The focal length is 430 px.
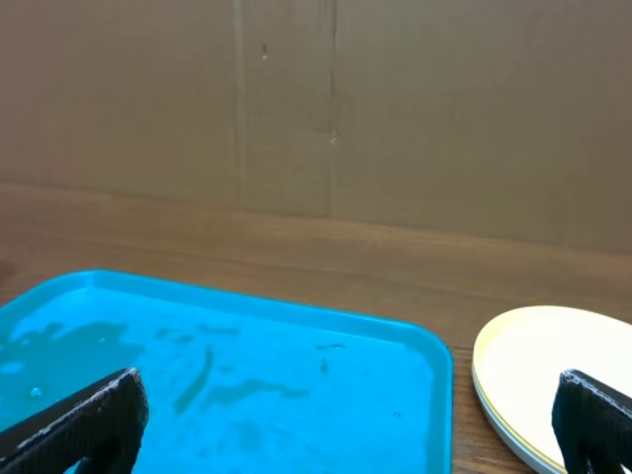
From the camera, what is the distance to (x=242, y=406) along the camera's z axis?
324 mm

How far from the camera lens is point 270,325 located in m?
0.412

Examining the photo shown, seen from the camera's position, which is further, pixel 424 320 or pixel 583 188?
pixel 583 188

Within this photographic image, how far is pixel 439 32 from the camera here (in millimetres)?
525

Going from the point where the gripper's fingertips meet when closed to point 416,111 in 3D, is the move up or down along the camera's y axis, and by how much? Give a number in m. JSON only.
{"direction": "up", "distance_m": 0.205}

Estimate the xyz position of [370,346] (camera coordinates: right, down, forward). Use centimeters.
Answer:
(5.0, 9.9, 38.2)

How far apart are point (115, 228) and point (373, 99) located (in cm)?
40.5

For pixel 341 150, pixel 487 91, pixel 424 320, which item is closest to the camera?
pixel 424 320

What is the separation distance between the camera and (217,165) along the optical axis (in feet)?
2.250

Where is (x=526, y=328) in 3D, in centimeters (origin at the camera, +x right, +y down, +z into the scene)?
(19.1, 8.3, 37.4)

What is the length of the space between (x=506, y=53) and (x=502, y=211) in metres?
0.208

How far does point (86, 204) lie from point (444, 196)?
22.14 inches

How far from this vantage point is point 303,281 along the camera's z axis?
1.625 ft

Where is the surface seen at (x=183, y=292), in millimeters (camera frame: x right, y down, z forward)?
(-135, 58, 451)

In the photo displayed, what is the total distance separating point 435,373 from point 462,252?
247 millimetres

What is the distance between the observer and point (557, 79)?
0.506m

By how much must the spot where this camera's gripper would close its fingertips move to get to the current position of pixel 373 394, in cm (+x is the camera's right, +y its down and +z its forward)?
(3.8, 8.9, 23.8)

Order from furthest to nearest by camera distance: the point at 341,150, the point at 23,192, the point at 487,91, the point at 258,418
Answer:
the point at 23,192 → the point at 341,150 → the point at 487,91 → the point at 258,418

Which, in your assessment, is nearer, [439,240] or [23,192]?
[439,240]

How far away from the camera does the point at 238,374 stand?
0.354 meters

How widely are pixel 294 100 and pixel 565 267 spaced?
429mm

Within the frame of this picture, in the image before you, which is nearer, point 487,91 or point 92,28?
point 487,91

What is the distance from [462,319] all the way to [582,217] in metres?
0.277

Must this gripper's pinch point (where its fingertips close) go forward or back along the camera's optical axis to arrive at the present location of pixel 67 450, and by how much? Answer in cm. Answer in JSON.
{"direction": "back", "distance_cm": 2.2}

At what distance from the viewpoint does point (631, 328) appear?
35.5 centimetres

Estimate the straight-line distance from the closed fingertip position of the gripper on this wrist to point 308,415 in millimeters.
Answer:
242

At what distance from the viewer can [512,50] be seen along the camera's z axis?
0.509 m
